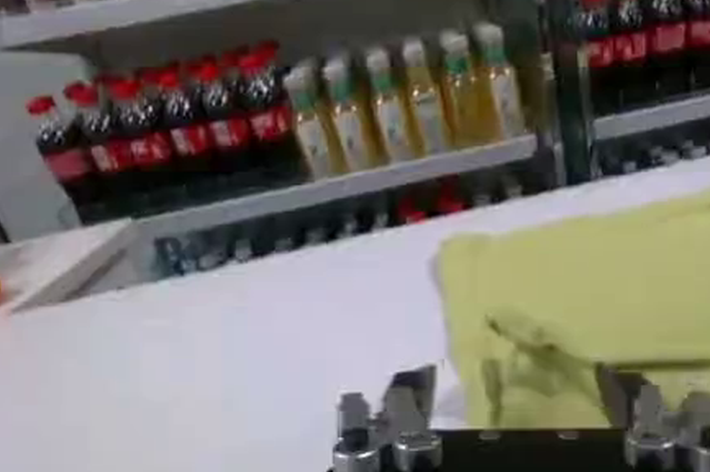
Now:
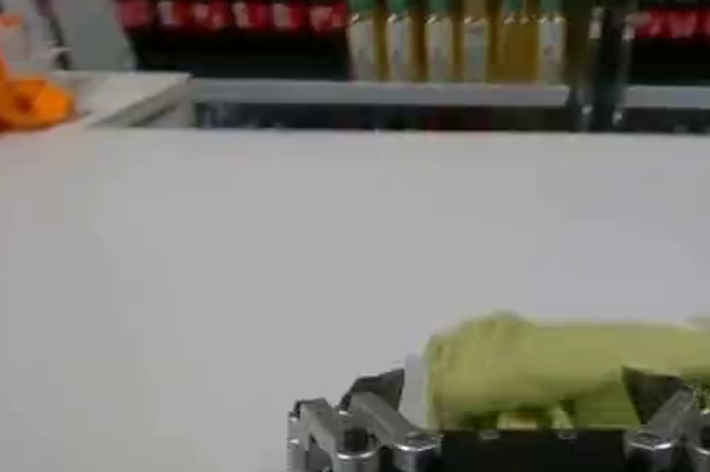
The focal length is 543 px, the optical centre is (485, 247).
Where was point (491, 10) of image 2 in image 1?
[436, 77]
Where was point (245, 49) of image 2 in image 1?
[192, 175]
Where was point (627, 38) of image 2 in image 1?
[582, 72]
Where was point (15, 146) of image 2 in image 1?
out of view
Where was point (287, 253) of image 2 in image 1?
[259, 434]
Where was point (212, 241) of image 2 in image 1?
[162, 439]
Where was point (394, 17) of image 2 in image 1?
[340, 107]
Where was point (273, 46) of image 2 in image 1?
[220, 165]
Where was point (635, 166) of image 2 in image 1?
[642, 210]
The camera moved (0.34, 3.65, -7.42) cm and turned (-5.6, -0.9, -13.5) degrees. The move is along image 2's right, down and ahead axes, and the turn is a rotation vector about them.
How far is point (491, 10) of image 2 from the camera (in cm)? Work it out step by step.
Match in image 1: (436, 77)
Lens distortion: small
With the camera's turn undone = (436, 77) rotated by (5.6, 0.9, 13.5) degrees = (492, 11)
Disparity in x = 492 - 491 = 1 px, too small to triangulate
Estimated depth ≈ 103.3 cm
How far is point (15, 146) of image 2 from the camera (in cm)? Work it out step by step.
Match in image 1: out of view, so can't triangulate
Estimated depth ≈ 52.3 cm
